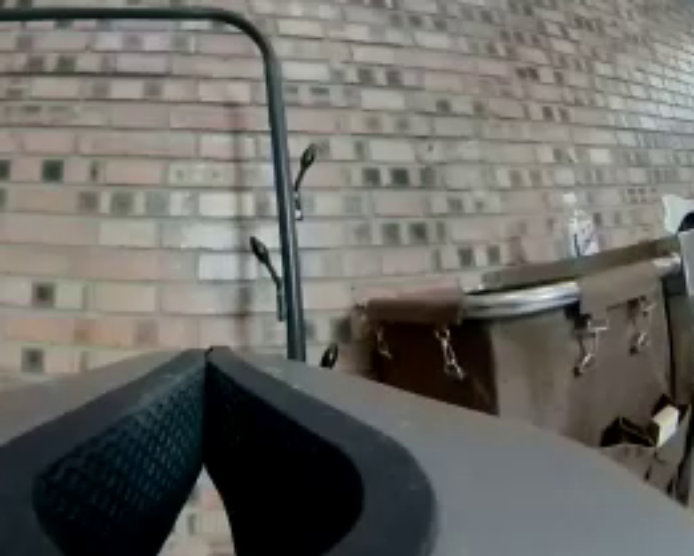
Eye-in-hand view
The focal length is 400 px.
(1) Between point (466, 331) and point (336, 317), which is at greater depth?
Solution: point (336, 317)
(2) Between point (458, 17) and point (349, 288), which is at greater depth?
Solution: point (458, 17)
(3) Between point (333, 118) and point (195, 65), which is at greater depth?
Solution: point (333, 118)
